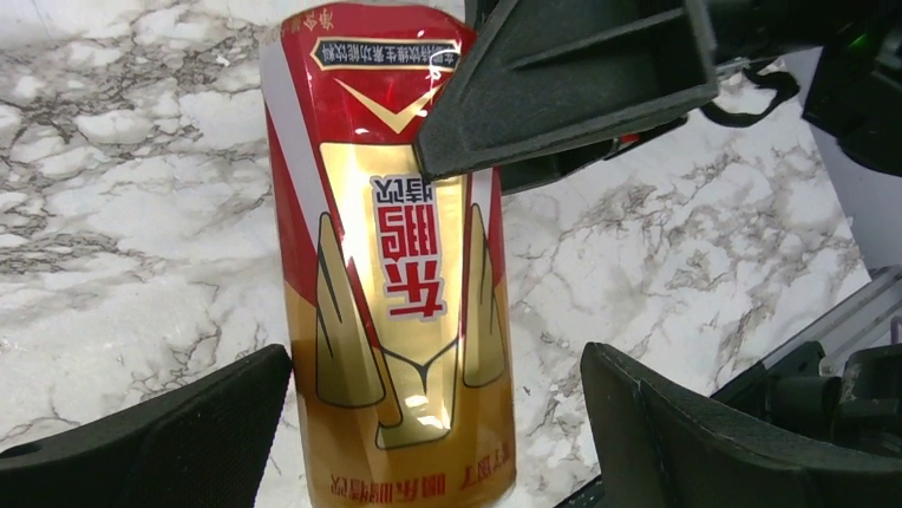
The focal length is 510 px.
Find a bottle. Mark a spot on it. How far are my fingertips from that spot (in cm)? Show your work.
Where the fingertips would meet: pixel (434, 354), depth ≈ 14.9 cm
Bottle: pixel (390, 235), depth ≈ 13.3 cm
Forward = object depth - fingertip depth = 13.3 - 14.9 = -1.6 cm
Right of the fingertips ≈ -1.1 cm
Down from the fingertips ≈ -3.3 cm
Total distance = √(forward² + right² + down²) = √((-1.6)² + (-1.1)² + (-3.3)²) = 3.8 cm
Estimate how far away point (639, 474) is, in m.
0.106
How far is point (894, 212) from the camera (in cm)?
63.7
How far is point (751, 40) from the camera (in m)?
0.188
